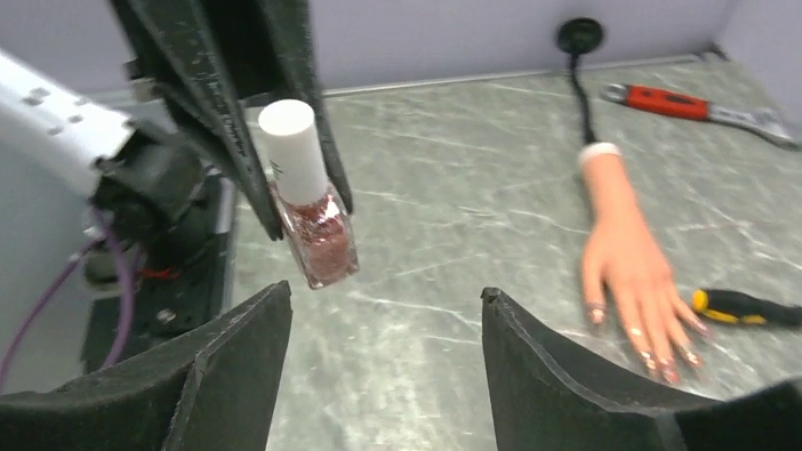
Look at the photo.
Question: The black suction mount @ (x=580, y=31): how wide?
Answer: 6.3 centimetres

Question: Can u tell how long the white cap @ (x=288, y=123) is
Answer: 3.3 centimetres

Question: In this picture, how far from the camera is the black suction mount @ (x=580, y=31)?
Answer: 67.0 centimetres

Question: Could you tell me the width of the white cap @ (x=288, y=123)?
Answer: 1.5 centimetres

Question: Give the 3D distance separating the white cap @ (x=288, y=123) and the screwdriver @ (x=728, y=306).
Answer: 46.4 centimetres

